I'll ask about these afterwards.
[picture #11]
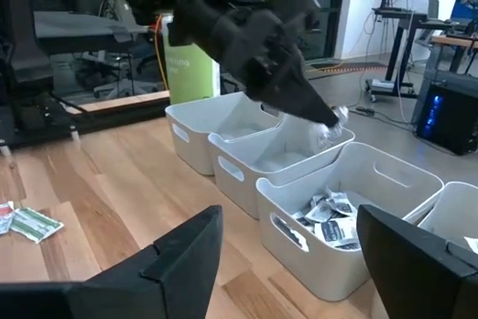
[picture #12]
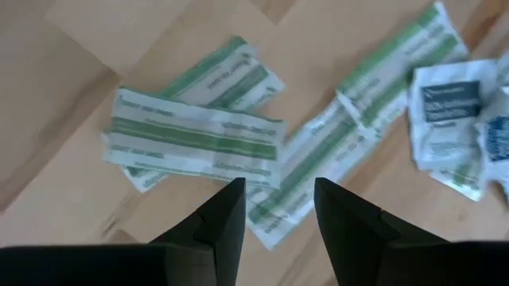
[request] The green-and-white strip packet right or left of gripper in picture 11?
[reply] Left.
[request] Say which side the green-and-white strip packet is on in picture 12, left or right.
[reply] Left.
